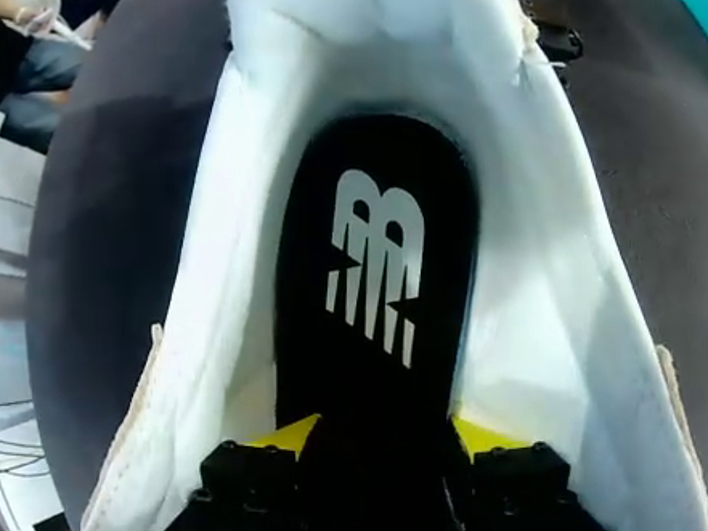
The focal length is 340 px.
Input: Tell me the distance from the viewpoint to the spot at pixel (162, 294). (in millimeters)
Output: Around 164mm.
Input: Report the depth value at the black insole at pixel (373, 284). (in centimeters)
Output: Looks like 10.0cm.
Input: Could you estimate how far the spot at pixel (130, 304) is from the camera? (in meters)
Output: Approximately 0.169m.
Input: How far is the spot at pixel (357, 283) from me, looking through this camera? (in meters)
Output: Roughly 0.101m.
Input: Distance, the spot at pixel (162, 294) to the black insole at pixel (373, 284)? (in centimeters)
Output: Just about 12.8cm.
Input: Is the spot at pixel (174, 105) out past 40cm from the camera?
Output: no
